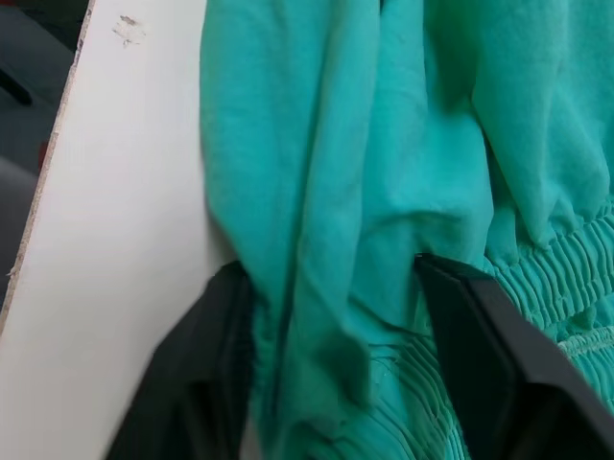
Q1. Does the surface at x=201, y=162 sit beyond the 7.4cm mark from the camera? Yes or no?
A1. Yes.

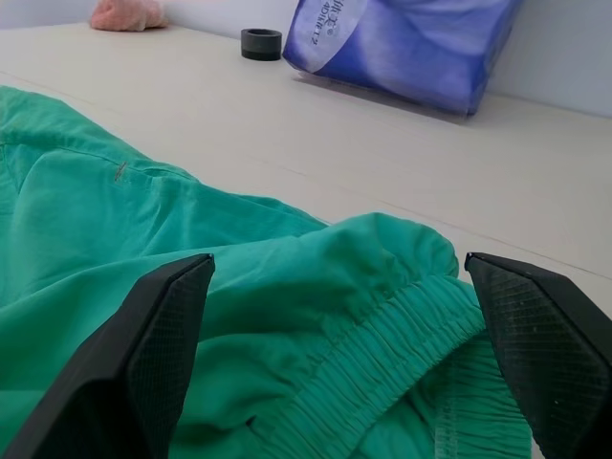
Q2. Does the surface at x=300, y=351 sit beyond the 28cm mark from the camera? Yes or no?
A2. No.

